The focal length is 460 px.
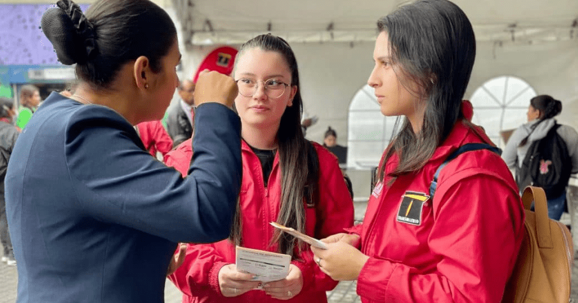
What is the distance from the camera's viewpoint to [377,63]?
132 cm

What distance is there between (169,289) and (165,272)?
3.97 meters

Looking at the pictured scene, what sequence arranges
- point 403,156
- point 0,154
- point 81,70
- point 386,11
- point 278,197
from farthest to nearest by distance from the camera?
point 386,11 > point 0,154 > point 278,197 > point 403,156 > point 81,70

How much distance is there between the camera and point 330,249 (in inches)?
50.8

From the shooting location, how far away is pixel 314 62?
7.39m

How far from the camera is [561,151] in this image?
510 centimetres

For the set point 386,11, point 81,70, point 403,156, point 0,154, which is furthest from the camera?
point 386,11

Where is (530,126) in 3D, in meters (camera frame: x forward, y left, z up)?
(5.26, -2.74, 0.28)

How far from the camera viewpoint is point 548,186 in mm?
5074

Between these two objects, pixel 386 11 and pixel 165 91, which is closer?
pixel 165 91

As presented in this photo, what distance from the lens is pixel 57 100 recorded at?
3.29 feet

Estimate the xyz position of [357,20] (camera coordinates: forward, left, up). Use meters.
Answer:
(6.79, -1.01, 1.94)

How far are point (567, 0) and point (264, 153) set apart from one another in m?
6.42

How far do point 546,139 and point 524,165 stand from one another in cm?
36

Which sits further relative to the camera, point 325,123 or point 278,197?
point 325,123

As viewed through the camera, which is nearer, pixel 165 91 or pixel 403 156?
pixel 165 91

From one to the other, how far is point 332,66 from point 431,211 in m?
6.42

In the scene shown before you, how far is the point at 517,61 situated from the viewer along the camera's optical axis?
7.41m

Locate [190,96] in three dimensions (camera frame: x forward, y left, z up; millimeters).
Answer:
(5872, 1281, 714)

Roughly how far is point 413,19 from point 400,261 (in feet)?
2.15

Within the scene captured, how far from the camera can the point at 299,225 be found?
1.65m

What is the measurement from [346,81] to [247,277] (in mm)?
6398

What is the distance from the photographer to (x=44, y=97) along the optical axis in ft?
28.7
